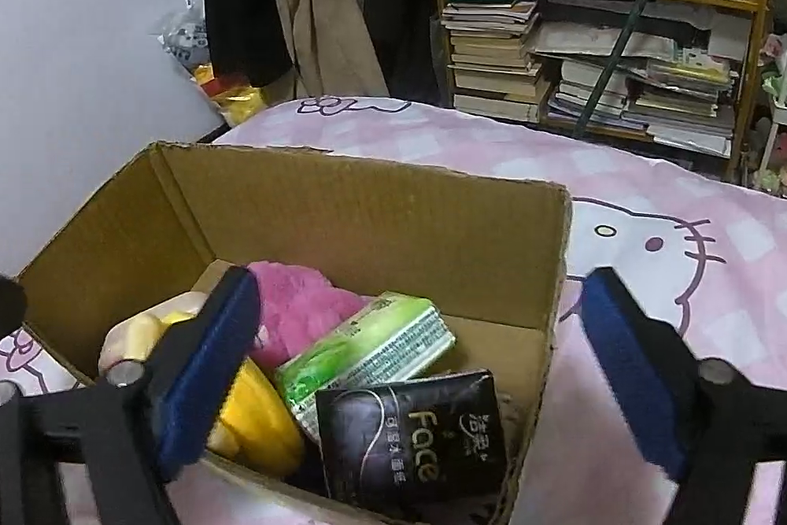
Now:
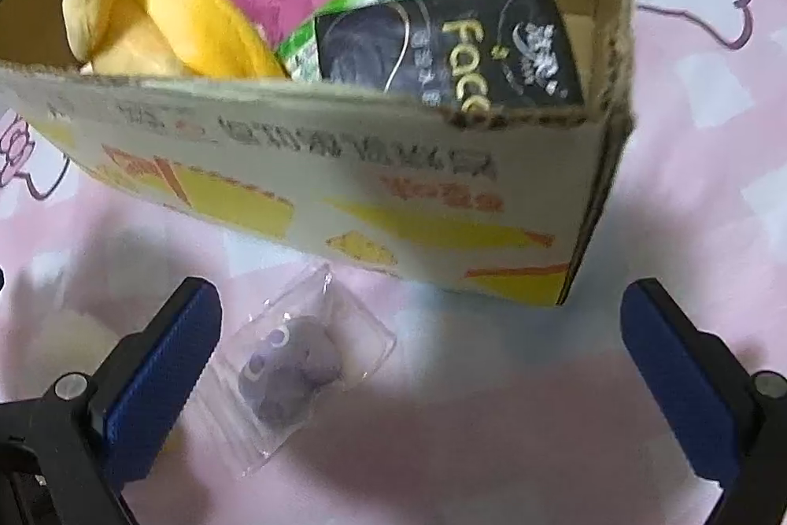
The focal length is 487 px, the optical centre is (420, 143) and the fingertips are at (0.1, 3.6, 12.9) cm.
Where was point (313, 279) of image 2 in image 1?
out of view
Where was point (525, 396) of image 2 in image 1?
out of view
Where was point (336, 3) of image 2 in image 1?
[331, 355]
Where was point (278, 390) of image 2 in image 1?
out of view
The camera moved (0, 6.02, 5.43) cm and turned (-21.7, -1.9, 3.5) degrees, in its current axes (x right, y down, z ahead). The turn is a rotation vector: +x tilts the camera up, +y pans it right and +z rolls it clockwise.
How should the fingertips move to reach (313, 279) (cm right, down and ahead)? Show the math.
Same point in image 1: out of view, so can't triangulate
Depth by eye ~ 17.8 cm
Right of the camera ~ -4.1 cm
Down from the camera ~ 5.2 cm
Offset = (right, down, depth) - fingertips = (-4.1, 5.2, 17.8) - (0.1, 3.6, 12.9) = (-4.2, 1.6, 4.9) cm
Is that point where the fingertips would close? no
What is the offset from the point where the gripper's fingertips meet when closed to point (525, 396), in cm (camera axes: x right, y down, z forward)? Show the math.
Same point in image 1: out of view, so can't triangulate
Depth by eye ~ 14.0 cm
Right of the camera ~ 3.4 cm
Down from the camera ~ 8.2 cm
Offset = (right, down, depth) - fingertips = (3.4, 8.2, 14.0) - (0.1, 3.6, 12.9) = (3.3, 4.6, 1.1) cm
Is that point where the fingertips would close? no
